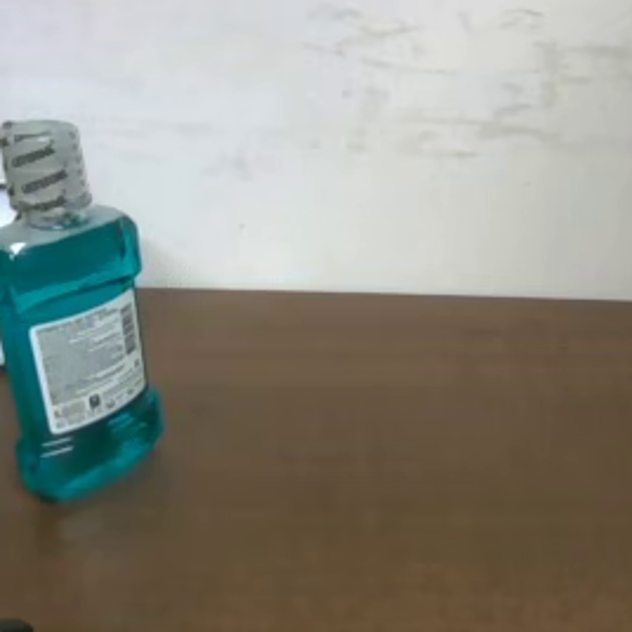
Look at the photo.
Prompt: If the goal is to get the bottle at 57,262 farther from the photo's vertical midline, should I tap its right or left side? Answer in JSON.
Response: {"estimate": "right"}

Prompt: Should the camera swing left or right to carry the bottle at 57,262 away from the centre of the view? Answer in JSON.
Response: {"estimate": "right"}

